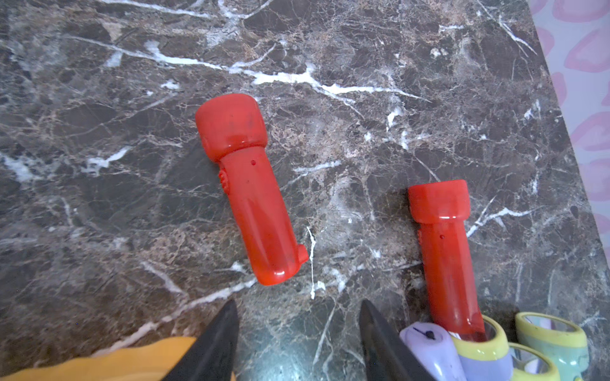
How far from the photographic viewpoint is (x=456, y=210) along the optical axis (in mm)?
174

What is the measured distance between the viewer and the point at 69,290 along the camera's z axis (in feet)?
0.432

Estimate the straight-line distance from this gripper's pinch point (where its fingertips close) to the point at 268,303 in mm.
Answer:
78

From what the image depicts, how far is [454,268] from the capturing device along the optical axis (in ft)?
0.578

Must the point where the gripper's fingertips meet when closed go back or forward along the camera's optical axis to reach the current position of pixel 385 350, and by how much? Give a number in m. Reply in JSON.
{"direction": "back", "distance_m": 0.028}

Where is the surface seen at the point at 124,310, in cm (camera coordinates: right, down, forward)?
(-11.3, 7.3, 13.8)

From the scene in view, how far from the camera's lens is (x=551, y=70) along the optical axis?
1.025 ft

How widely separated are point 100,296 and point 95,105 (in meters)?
0.122

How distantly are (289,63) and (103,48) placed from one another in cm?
14.1

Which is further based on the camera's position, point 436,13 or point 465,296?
point 436,13

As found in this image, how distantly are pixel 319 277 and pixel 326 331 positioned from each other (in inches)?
1.59

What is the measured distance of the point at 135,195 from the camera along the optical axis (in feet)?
0.490

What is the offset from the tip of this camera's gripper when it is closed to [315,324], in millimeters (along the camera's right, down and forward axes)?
(13, 51, 76)

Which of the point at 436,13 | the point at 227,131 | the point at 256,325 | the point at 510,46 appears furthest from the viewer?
the point at 510,46

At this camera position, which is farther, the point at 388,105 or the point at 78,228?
the point at 388,105

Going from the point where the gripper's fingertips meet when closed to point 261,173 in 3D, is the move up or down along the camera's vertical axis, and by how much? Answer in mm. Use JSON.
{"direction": "up", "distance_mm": 60}

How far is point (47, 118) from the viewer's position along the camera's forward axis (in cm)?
14.2

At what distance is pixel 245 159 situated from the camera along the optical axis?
0.452 ft

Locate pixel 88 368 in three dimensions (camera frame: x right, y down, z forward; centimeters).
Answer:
(-12.4, 9.9, 12.5)

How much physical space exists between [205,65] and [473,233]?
11.93 inches

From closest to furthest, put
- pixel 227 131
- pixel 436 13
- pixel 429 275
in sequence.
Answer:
1. pixel 227 131
2. pixel 429 275
3. pixel 436 13

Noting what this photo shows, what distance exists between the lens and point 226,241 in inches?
6.34

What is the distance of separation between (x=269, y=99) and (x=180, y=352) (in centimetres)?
18.6

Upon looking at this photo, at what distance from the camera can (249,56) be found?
0.186 meters

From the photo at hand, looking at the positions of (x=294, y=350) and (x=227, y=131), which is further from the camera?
(x=294, y=350)

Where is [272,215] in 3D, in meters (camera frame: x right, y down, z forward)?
(-0.017, 0.016, 0.140)

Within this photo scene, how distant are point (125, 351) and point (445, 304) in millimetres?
236
